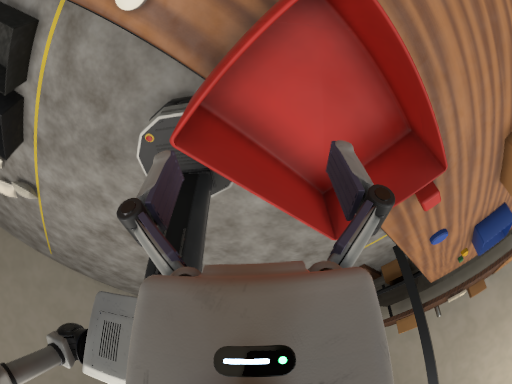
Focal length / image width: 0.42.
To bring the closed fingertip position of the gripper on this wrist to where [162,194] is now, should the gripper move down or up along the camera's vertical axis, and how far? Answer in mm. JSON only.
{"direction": "down", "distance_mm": 22}

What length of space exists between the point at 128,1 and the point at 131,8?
0.038 feet

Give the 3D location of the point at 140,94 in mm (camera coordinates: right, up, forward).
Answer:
(-640, 540, 1002)

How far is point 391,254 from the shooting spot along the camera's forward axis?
2.666 m

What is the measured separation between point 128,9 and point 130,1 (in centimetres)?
1.2

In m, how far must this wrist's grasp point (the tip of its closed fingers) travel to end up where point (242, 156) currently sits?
0.164

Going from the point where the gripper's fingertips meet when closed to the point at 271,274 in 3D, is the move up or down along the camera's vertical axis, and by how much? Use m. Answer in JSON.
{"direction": "down", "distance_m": 0.045}

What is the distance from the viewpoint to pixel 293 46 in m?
0.236

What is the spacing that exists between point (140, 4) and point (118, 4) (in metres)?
0.034

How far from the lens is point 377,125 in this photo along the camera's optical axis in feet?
1.060

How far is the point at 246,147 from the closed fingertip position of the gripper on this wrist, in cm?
19.0

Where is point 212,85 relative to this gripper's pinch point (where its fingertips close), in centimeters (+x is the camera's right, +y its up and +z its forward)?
(-3.6, 7.1, 3.5)

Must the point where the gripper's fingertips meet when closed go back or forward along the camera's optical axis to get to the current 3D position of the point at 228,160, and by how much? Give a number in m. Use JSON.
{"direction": "forward", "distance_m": 0.131}

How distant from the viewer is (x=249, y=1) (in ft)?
0.640

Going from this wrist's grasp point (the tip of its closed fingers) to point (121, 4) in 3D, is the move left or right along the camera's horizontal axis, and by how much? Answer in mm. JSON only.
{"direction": "left", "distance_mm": 172}

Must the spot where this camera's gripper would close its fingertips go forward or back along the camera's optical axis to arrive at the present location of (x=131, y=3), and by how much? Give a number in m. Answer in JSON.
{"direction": "forward", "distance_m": 0.034}

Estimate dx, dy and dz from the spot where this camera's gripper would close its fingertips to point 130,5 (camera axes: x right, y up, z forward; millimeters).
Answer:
(-158, 217, 35)

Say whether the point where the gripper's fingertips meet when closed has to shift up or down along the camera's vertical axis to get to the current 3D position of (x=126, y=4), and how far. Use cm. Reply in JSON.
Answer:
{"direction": "up", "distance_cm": 21.9}

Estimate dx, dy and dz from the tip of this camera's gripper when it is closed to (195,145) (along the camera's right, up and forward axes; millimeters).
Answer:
(-67, 32, 101)

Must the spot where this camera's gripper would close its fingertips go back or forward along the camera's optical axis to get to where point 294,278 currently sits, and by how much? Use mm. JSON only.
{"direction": "back", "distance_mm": 80}
